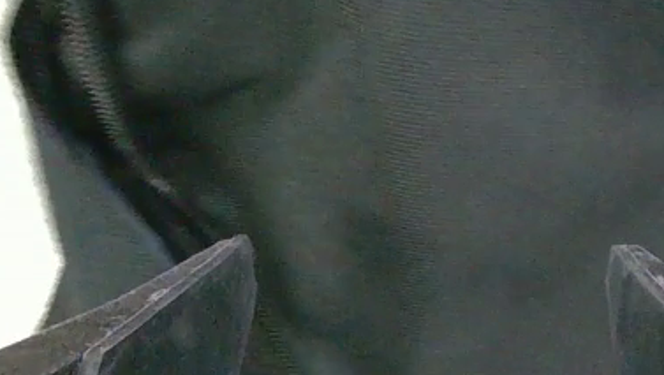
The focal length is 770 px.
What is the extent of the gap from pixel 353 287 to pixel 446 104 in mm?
61

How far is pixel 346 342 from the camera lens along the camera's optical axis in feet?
0.747

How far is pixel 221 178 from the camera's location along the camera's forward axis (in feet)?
0.722

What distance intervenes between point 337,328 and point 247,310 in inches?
3.01

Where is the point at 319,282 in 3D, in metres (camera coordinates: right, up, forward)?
(-0.003, -0.027, 0.226)

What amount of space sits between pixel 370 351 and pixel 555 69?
0.103 meters

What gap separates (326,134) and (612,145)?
0.090 meters

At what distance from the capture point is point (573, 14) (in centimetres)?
23.2

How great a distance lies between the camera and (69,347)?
0.098 metres

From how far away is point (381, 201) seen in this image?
8.83 inches

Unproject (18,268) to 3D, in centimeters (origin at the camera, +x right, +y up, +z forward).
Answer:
(-10.6, -2.7, 28.3)

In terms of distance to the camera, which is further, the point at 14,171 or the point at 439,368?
the point at 14,171

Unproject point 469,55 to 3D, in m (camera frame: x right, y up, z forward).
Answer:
(0.042, 0.040, 0.228)

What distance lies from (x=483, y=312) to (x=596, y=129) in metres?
0.068

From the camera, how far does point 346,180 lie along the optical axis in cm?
22.3

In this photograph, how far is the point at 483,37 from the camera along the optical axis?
0.749ft

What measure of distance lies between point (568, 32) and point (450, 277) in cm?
8.5

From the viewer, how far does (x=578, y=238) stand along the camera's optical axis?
231 mm

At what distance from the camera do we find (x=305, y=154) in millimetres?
221
